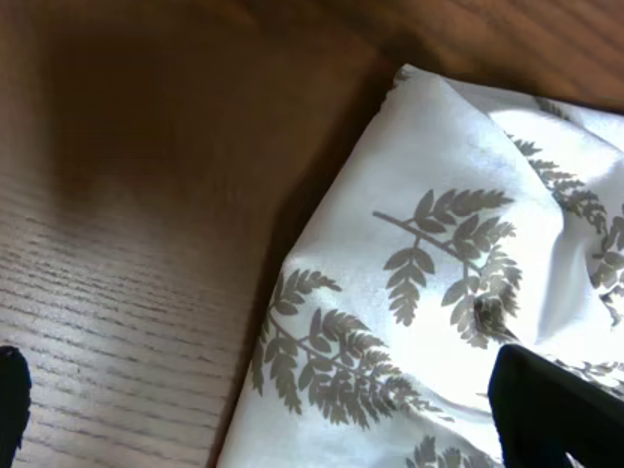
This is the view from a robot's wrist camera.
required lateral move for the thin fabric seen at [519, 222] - right
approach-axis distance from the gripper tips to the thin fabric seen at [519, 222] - 5.8 centimetres
